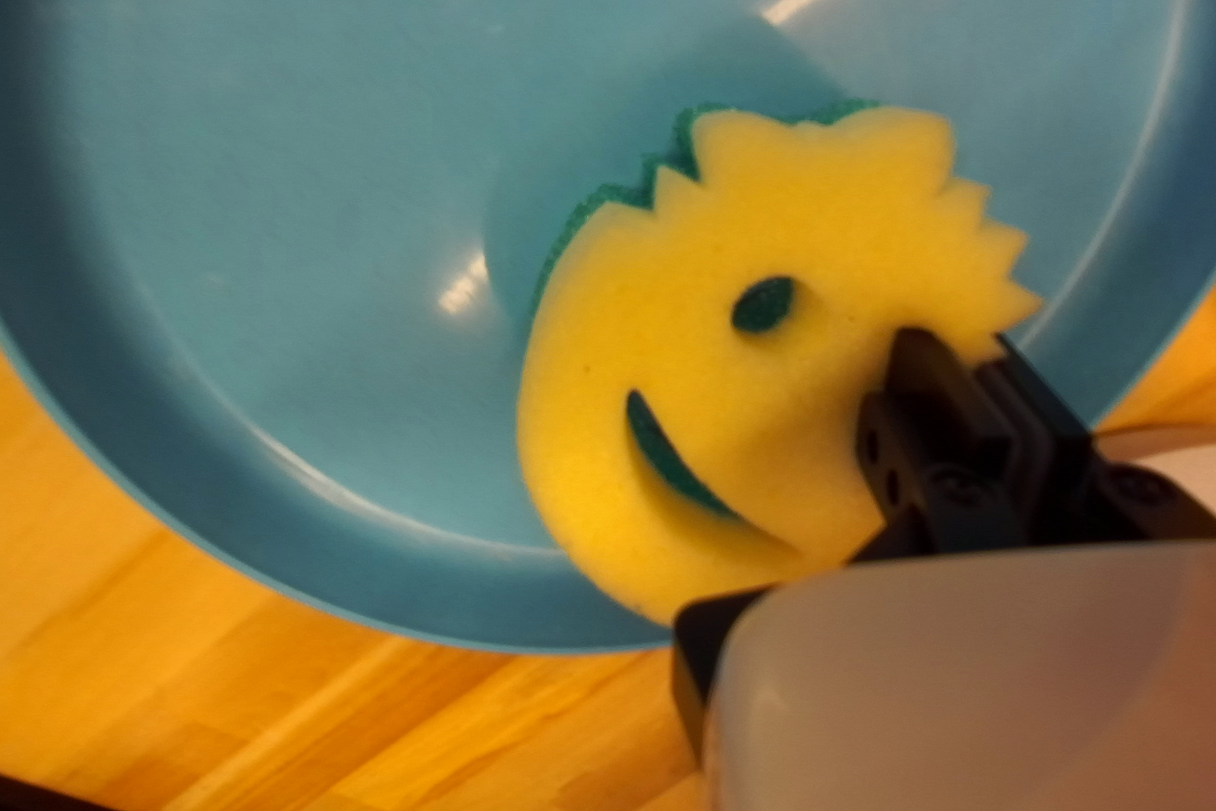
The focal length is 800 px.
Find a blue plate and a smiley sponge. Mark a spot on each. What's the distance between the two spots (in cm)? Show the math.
Blue plate: at (257, 184), depth ≈ 14.8 cm
Smiley sponge: at (803, 240), depth ≈ 13.8 cm
Difference across the image ≈ 10.0 cm
Depth difference = 14.8 - 13.8 = 1.0 cm
Straight-line distance = sqrt(difference across the image^2 + depth difference^2) = sqrt(10.0^2 + 1.0^2) = 10.0 cm
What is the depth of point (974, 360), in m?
0.140
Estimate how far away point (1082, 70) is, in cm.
17.1
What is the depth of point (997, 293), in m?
0.143
